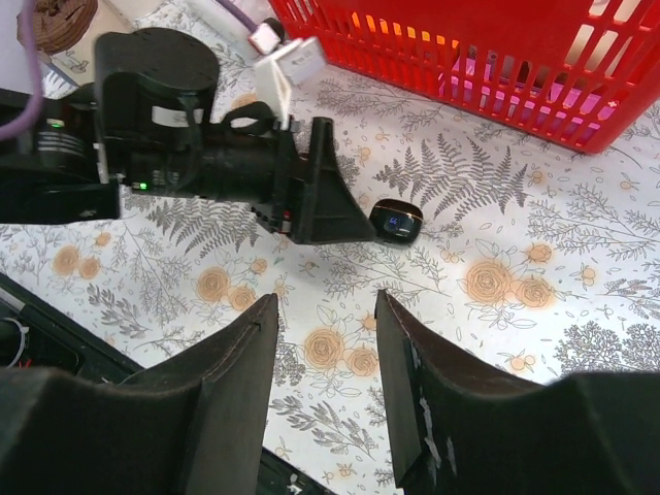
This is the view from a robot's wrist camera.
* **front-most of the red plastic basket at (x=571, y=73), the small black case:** The red plastic basket.
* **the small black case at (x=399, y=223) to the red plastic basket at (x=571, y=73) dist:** 18 cm.
